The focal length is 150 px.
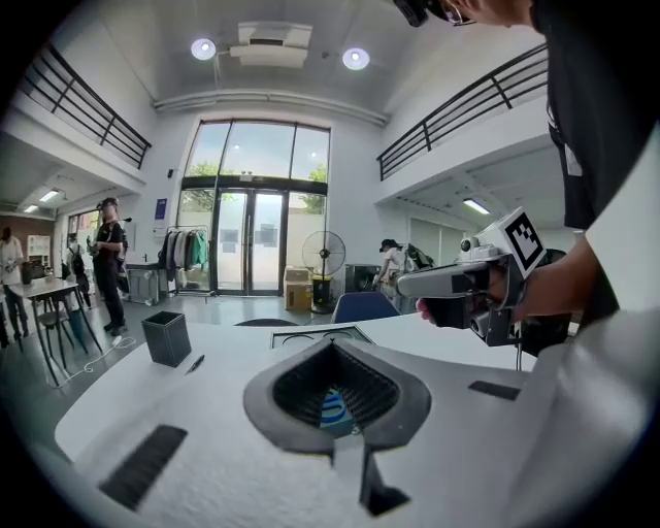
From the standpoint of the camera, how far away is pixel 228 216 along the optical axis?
307.2 cm

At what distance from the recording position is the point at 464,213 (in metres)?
4.245

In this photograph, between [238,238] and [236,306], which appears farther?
[238,238]

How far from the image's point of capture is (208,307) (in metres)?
2.397

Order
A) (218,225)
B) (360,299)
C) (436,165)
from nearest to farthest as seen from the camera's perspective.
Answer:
(360,299) → (436,165) → (218,225)

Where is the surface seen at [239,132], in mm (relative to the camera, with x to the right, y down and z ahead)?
(-2292, -3331, 2931)

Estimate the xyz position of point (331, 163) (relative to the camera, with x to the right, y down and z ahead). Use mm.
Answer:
(42, -2452, 3444)

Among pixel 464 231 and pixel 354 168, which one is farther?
pixel 464 231

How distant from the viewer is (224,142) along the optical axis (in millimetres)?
2824

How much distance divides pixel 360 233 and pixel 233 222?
9.880ft

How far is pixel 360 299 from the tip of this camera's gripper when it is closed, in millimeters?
813

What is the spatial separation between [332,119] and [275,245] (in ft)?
12.346

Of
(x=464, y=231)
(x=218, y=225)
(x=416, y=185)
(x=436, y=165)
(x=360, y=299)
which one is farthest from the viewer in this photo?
(x=464, y=231)

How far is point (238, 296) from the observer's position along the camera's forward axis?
3.272 metres

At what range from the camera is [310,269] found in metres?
3.616

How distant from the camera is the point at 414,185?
2.606 m

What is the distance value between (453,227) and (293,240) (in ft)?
18.821

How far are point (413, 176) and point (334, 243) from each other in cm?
215.0

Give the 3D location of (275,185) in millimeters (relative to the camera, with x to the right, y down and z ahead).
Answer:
(-1253, -1814, 3290)

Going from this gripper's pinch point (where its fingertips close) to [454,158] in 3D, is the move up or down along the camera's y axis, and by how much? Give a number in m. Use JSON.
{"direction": "up", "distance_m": 1.608}

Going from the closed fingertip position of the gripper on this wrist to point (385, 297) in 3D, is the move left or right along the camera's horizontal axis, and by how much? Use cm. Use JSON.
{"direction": "right", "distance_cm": 34.0}

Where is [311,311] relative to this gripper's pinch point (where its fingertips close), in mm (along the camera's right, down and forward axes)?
(-343, 865, 2715)

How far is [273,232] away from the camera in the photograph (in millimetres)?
3456

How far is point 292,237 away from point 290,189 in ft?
3.795

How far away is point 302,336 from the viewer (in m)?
0.402

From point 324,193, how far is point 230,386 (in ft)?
12.949

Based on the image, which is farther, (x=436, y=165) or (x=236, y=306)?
(x=236, y=306)
